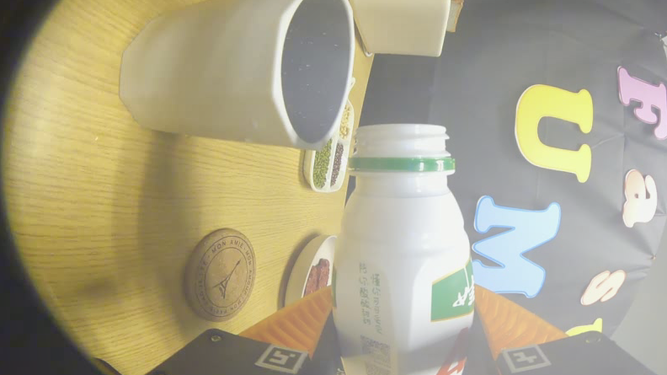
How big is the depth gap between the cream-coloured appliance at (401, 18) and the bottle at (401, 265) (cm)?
24.0 cm
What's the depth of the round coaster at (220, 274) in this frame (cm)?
19.2 cm
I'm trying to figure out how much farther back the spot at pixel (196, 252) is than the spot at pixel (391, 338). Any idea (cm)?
8.8 cm
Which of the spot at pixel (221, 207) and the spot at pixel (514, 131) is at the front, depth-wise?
the spot at pixel (221, 207)
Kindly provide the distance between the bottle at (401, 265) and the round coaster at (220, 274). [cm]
16.4 cm
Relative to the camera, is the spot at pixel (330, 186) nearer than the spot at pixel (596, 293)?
yes
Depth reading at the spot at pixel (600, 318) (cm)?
52.4 cm
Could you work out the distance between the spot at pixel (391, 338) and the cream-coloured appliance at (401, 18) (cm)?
41.9 cm
